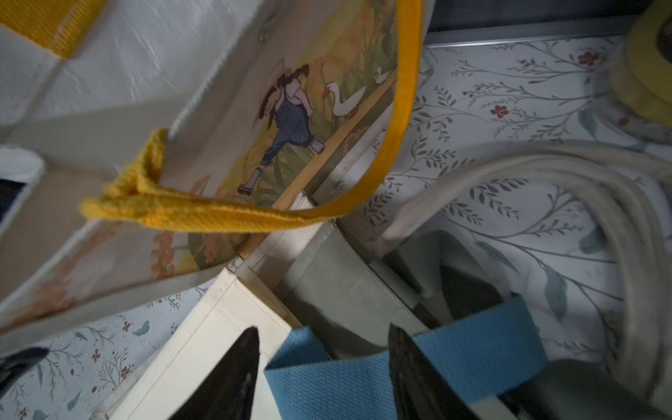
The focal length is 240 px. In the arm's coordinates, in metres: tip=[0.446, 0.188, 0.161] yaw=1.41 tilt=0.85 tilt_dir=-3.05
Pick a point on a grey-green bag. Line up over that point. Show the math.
Grey-green bag: at (338, 291)
Going straight down, the gripper lands at: (359, 321)
Gap right in the image ≈ -0.017 m
Gap up in the image ≈ 0.021 m
Image right, in the arm's axes = (cos(yaw), sin(yaw)) = (cos(1.41), sin(1.41)) = (0.160, 0.987)
Image up, in the arm's axes = (-sin(yaw), cos(yaw)) = (-0.987, 0.160)
Move = gap right × image right + gap up × image up = -0.017 × (0.160, 0.987) + 0.021 × (-0.987, 0.160) = (-0.023, -0.013) m
New position = tip + move = (0.446, 0.188) + (-0.023, -0.013) = (0.423, 0.175) m
Distance to move = √((-0.023)² + (-0.013)²) = 0.026 m
Lined up before moving (within 0.02 m)? 0.026 ≥ 0.02, so no
